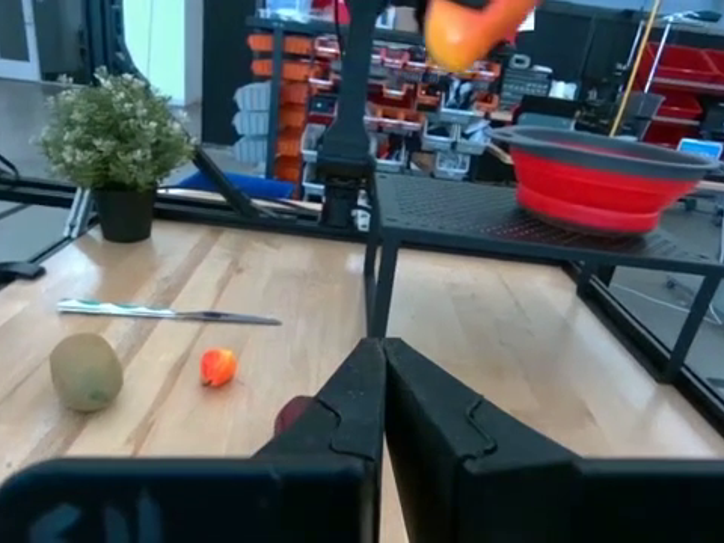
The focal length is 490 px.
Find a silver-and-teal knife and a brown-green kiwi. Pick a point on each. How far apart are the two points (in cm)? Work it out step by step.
Silver-and-teal knife: at (68, 306), depth ≈ 50.0 cm
Brown-green kiwi: at (85, 367), depth ≈ 36.1 cm
Difference in the image plane ≈ 9.4 cm
Depth difference = 50.0 - 36.1 = 13.9 cm
Straight-line distance = sqrt(difference in the image plane^2 + depth difference^2) = sqrt(9.4^2 + 13.9^2) = 16.8 cm
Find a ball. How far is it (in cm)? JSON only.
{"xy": [219, 362], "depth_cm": 41.8}
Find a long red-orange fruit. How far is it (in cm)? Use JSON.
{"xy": [468, 30], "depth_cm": 33.7}
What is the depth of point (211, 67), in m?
4.005
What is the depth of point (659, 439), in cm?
42.0
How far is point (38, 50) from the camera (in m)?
5.017
